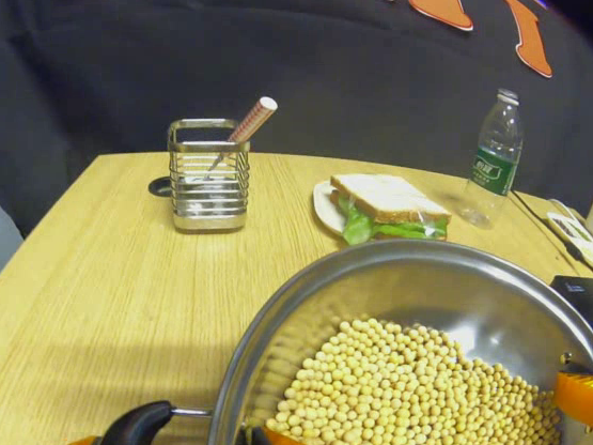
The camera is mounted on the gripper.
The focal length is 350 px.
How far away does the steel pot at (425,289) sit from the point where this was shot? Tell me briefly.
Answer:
Roughly 212 millimeters from the viewpoint.
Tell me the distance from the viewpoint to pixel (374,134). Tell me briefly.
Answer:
The depth is 608 millimeters.
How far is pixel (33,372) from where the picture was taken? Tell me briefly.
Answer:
Pixel (33,372) sits about 131 millimeters away.
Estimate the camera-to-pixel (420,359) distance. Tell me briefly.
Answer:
That's 195 millimeters.
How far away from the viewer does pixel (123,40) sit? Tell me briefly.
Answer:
Somewhere near 434 millimeters.
